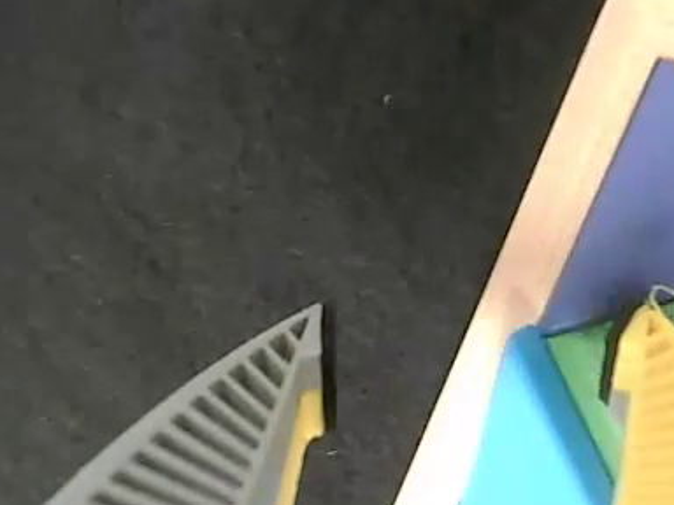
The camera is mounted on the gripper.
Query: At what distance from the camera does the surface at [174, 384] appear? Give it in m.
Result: 0.200
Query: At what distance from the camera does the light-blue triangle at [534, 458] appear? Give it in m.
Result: 0.153
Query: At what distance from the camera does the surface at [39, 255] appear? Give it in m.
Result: 0.215
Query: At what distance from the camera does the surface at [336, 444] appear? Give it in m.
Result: 0.180
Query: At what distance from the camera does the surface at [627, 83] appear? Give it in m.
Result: 0.136
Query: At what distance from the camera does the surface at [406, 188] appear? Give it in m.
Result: 0.162
